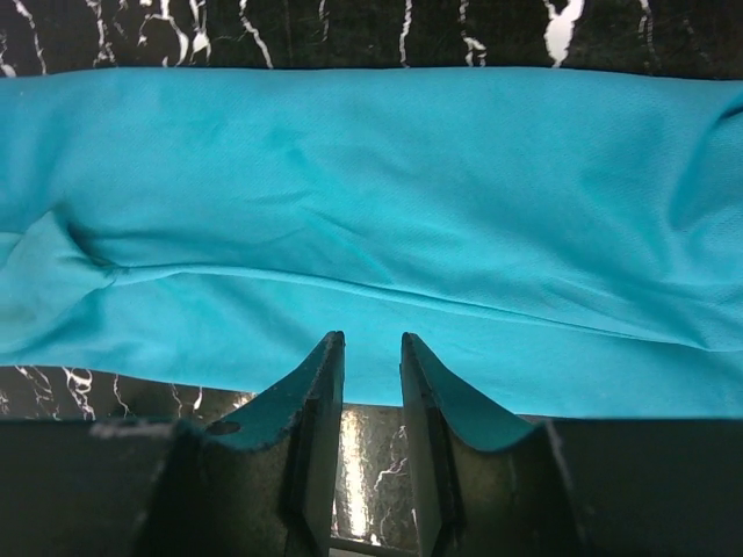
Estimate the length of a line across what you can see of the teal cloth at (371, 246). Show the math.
Physical size ~ 19.1 cm
Edge pixels: (371, 71), (371, 403)
Size in the image = 403 - 71 = 332 px
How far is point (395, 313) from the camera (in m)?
0.262
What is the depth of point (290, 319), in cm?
27.9
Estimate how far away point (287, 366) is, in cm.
29.3
